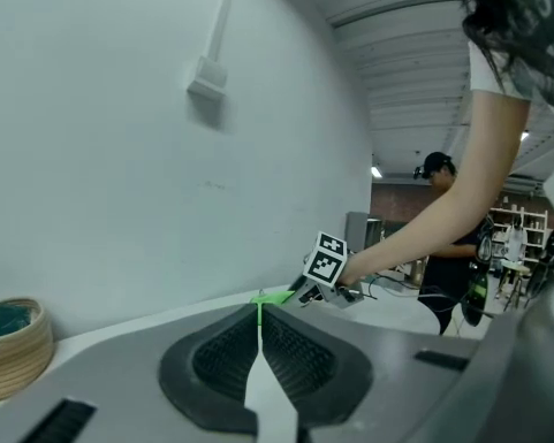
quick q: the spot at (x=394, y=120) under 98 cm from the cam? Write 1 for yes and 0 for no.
0

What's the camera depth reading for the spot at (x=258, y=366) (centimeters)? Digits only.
25.9

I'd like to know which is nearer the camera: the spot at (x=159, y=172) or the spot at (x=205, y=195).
spot at (x=159, y=172)

